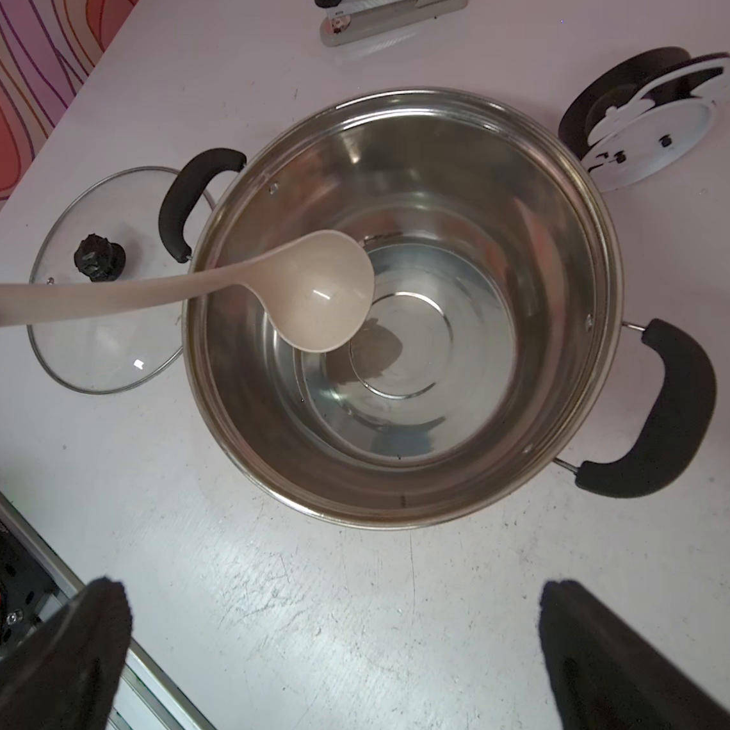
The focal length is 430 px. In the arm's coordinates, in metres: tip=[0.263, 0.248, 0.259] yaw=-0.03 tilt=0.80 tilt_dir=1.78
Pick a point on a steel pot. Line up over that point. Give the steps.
Steel pot: at (539, 205)
Where the gripper would land: (422, 538)
Error right in the picture ≈ 0.090 m
Error up in the picture ≈ 0.193 m
Picture right, in the arm's axes = (cos(yaw), sin(yaw)) = (cos(-0.03), sin(-0.03)) = (1.000, -0.030)
Picture up, in the arm's axes = (-sin(yaw), cos(yaw)) = (0.030, 1.000)
Move = error right × picture right + error up × picture up = 0.090 × (1.000, -0.030) + 0.193 × (0.030, 1.000) = (0.096, 0.190) m
Target = tip + move = (0.263, 0.248) + (0.096, 0.190) = (0.359, 0.438) m
Distance to move = √(0.096² + 0.190²) = 0.213 m
Lined up to begin with (within 0.02 m)? 0.213 ≥ 0.02, so no
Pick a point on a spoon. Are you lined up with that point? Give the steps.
Spoon: at (326, 291)
Where the gripper would land: (422, 538)
Error right in the picture ≈ -0.057 m
Error up in the picture ≈ 0.160 m
Picture right, in the arm's axes = (cos(yaw), sin(yaw)) = (cos(-0.03), sin(-0.03)) = (1.000, -0.030)
Picture up, in the arm's axes = (-sin(yaw), cos(yaw)) = (0.030, 1.000)
Move = error right × picture right + error up × picture up = -0.057 × (1.000, -0.030) + 0.160 × (0.030, 1.000) = (-0.052, 0.162) m
Target = tip + move = (0.263, 0.248) + (-0.052, 0.162) = (0.211, 0.410) m
Distance to move = √((-0.052)² + 0.162²) = 0.170 m
Lined up (within 0.02 m)? 0.170 ≥ 0.02, so no
